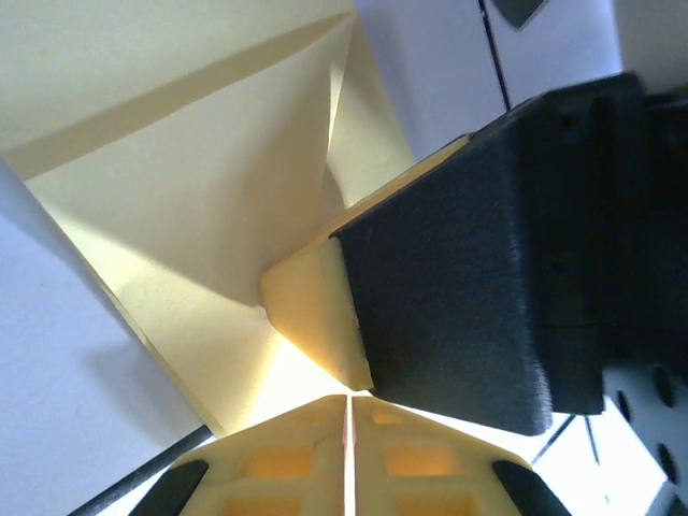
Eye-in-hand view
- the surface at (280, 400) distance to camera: 0.118 metres
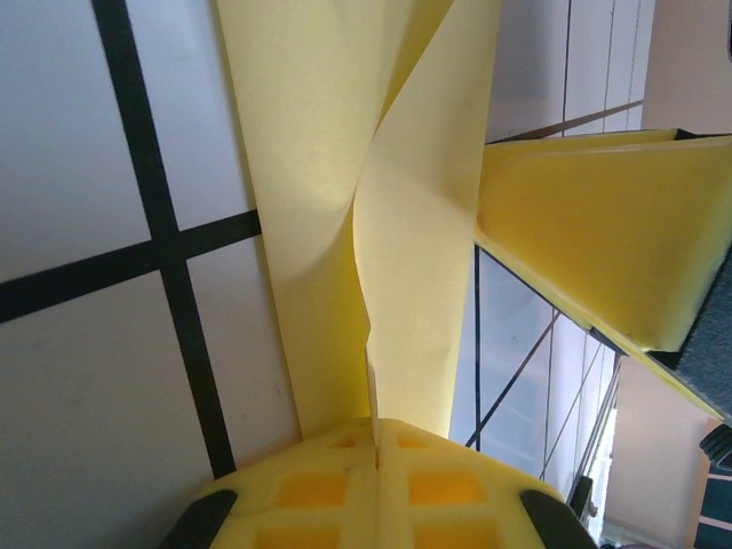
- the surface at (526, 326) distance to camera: 0.202 metres
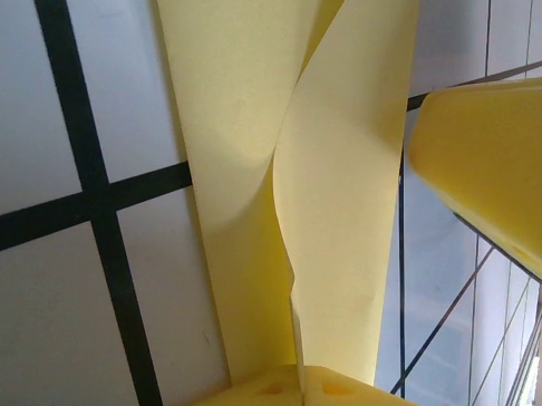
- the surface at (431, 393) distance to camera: 0.195 metres
